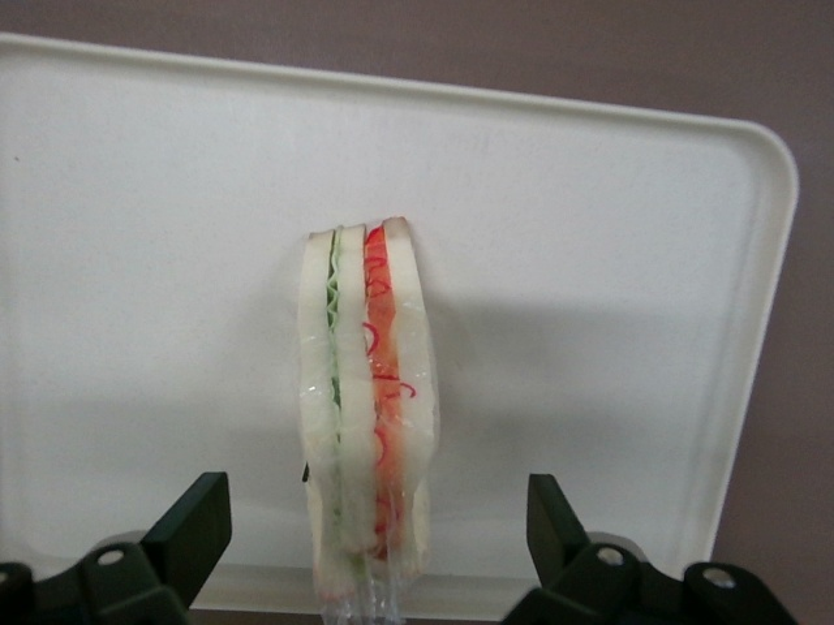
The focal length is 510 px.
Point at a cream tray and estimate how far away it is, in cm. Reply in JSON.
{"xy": [158, 261], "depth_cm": 23.5}
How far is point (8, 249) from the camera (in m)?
0.23
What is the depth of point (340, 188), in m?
0.23
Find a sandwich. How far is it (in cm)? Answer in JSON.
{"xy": [366, 417], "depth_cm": 18.1}
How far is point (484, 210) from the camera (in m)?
0.24
